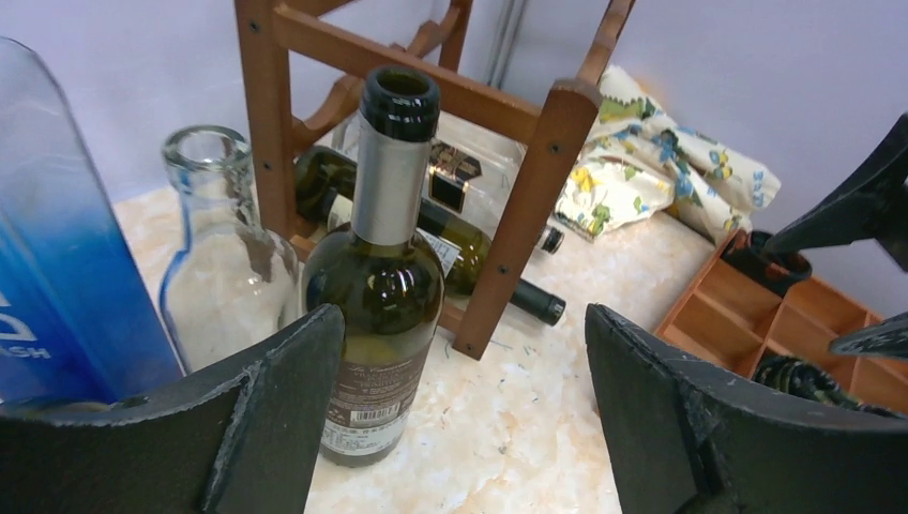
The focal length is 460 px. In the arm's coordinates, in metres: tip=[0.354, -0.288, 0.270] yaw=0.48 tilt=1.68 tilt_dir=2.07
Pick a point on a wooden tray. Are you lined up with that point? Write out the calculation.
Wooden tray: pixel (736, 326)
Where the gripper would land, going straight down: below the image
Offset right in the image ≈ 0.328 m
Offset up in the image ≈ 0.203 m
Image right, in the arm's axes = (cos(yaw), sin(yaw)) = (cos(0.48), sin(0.48)) = (0.887, 0.462)
Image up, in the arm's axes = (-sin(yaw), cos(yaw)) = (-0.462, 0.887)
Move = offset right × image right + offset up × image up = 0.328 × (0.887, 0.462) + 0.203 × (-0.462, 0.887) = (0.197, 0.332) m
Target = tip + move = (0.354, -0.288) + (0.197, 0.332) = (0.551, 0.044) m
Length of the move = √(0.197² + 0.332²) = 0.386 m
Lined up (within 0.02 m)? 0.386 ≥ 0.02, so no
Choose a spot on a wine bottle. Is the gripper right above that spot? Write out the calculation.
Wine bottle: pixel (326, 170)
Where the gripper would land, going straight down: below the image
Offset right in the image ≈ -0.107 m
Offset up in the image ≈ 0.290 m
Image right, in the arm's axes = (cos(yaw), sin(yaw)) = (cos(0.48), sin(0.48)) = (0.887, 0.462)
Image up, in the arm's axes = (-sin(yaw), cos(yaw)) = (-0.462, 0.887)
Move = offset right × image right + offset up × image up = -0.107 × (0.887, 0.462) + 0.290 × (-0.462, 0.887) = (-0.229, 0.208) m
Target = tip + move = (0.354, -0.288) + (-0.229, 0.208) = (0.125, -0.080) m
Length of the move = √((-0.229)² + 0.208²) = 0.309 m
Lined up (within 0.02 m)? 0.309 ≥ 0.02, so no
